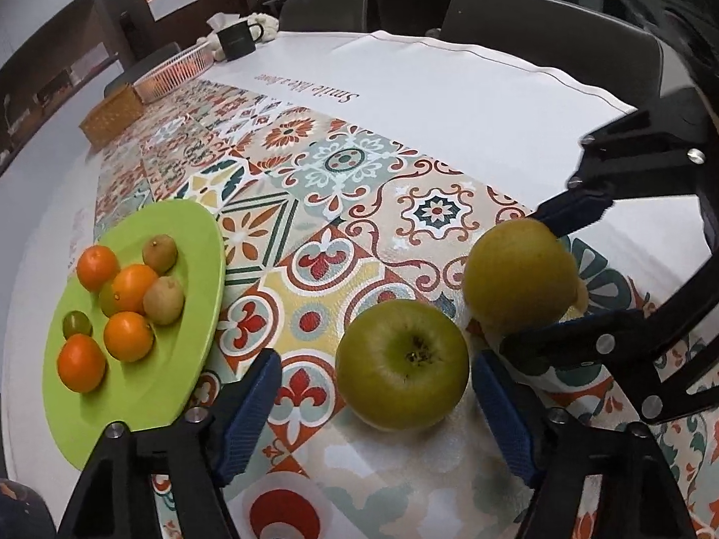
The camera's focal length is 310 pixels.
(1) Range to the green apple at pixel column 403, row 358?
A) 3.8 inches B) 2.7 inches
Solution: A
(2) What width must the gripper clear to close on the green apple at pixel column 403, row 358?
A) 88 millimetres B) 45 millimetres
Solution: B
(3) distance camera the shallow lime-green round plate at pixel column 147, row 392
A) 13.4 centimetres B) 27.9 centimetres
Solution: A
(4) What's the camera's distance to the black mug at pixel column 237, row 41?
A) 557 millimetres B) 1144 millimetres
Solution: A
